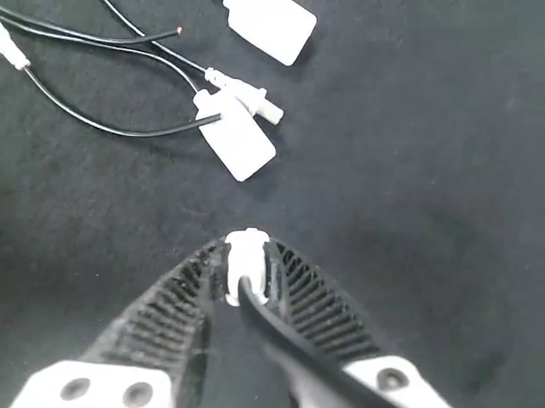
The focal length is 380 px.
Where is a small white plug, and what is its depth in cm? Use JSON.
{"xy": [250, 246], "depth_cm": 12.6}
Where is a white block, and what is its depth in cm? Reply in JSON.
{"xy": [270, 25], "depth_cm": 23.3}
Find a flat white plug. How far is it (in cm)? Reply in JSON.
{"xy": [236, 140], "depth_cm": 22.3}
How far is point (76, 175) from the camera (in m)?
0.224
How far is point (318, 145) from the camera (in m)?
0.256
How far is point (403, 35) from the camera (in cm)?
27.1
